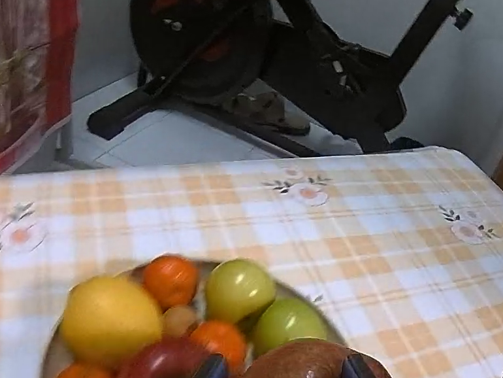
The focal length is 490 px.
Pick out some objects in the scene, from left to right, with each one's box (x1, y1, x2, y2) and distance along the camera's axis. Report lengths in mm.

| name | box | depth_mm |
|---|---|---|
| yellow fruit | [59, 276, 163, 369] | 258 |
| orange fruit | [142, 255, 199, 311] | 311 |
| orange fruit | [189, 321, 248, 377] | 288 |
| green apple | [204, 260, 276, 324] | 308 |
| green apple | [252, 298, 329, 358] | 299 |

